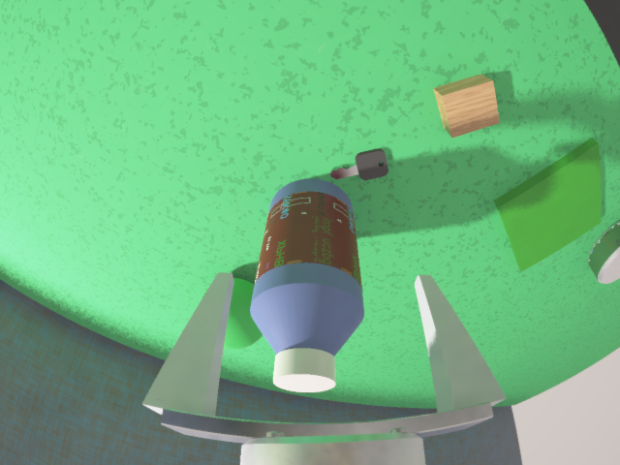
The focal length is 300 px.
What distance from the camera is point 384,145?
180 mm

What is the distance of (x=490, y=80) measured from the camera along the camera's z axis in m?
0.130

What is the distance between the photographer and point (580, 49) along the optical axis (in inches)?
4.38

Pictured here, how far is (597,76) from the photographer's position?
0.119m

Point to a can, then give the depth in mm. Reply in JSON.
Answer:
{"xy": [606, 255], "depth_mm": 209}

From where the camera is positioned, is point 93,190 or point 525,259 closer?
point 93,190

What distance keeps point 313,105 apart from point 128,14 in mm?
130

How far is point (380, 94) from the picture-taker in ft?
0.514

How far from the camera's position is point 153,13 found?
0.393 ft

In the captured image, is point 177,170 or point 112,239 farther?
point 112,239

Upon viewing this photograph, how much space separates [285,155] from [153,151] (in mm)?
95

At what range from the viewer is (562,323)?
0.364 metres

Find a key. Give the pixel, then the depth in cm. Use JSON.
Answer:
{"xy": [364, 166], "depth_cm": 18.7}

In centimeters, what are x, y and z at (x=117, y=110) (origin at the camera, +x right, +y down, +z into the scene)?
(-13.2, -8.3, 16.1)

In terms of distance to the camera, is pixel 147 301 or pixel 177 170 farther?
pixel 147 301

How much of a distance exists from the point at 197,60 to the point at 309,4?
0.233ft

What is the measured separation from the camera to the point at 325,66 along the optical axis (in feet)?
0.482

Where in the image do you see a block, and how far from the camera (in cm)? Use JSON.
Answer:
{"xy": [467, 105], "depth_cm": 14.1}

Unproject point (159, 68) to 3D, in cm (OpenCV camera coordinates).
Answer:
(-9.1, -9.9, 14.4)

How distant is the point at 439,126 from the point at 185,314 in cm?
33.6

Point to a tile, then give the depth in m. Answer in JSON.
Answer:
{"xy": [553, 205], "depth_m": 0.192}

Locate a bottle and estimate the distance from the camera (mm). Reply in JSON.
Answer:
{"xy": [308, 283], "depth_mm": 136}
